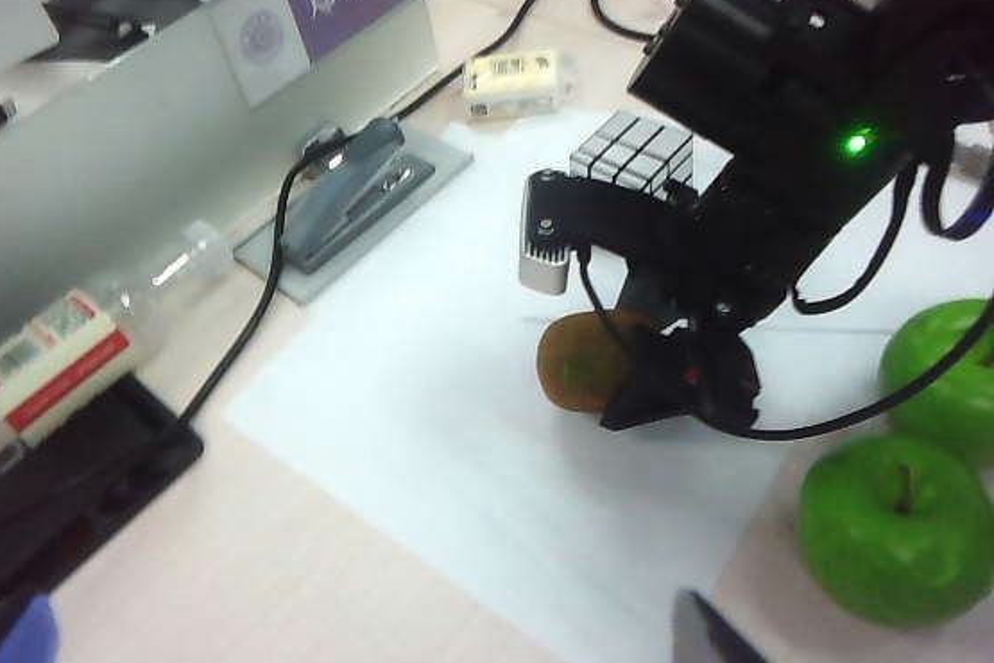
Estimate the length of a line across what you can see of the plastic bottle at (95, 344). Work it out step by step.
True size ~ 6.1 cm
Opposite edges: (59, 299), (119, 375)
Apparent size = sqrt((119 - 59)**2 + (375 - 299)**2) = 97 px
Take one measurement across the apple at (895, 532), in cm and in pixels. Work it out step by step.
True size ~ 7.9 cm
Opposite edges: (895, 434), (895, 624)
Apparent size = 624 - 434 = 190 px
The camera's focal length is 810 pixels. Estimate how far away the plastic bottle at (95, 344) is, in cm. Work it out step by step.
Depth = focal length * true size / apparent size = 810 * 6.1 / 97 = 50.9 cm
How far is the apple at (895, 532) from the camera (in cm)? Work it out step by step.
Depth = focal length * true size / apparent size = 810 * 7.9 / 190 = 33.7 cm
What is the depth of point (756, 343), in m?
0.481
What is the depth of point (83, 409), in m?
0.530
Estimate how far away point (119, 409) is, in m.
0.526
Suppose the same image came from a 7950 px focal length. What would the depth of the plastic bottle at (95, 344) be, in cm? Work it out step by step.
Depth = focal length * true size / apparent size = 7950 * 6.1 / 97 = 499.9 cm
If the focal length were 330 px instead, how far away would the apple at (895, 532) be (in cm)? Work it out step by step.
Depth = focal length * true size / apparent size = 330 * 7.9 / 190 = 13.7 cm
